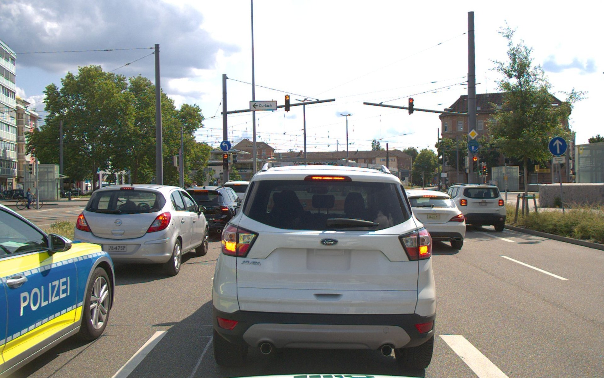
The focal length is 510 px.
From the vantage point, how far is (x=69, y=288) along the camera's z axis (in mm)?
4234

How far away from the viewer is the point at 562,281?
8.53 meters

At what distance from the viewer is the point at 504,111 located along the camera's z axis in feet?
68.9

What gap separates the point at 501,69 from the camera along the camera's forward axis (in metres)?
20.1

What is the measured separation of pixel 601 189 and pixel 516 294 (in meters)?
25.7

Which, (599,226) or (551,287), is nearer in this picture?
(551,287)

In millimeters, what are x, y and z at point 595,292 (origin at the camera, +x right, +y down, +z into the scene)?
(4321, 1518, 7611)

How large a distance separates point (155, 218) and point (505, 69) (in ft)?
54.3

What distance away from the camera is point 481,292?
7572 millimetres

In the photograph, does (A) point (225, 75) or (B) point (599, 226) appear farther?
(A) point (225, 75)

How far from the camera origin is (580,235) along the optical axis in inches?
576

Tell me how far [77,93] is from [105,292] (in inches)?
3280

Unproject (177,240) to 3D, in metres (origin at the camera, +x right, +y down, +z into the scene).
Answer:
(-2.16, 0.87, 8.50)

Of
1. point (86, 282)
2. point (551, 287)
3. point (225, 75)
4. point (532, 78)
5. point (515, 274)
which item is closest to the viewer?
point (86, 282)

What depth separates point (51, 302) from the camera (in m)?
3.91

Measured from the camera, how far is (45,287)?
383cm

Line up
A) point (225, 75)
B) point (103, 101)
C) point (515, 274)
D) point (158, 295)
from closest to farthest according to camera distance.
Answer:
point (158, 295), point (515, 274), point (225, 75), point (103, 101)

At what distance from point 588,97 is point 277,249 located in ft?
63.0

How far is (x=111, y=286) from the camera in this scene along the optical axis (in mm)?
5240

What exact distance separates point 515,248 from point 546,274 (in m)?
3.83

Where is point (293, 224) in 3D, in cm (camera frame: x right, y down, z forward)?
(-9, 26, 358)

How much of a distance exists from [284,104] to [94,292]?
23565 mm

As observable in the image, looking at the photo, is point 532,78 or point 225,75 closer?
point 532,78
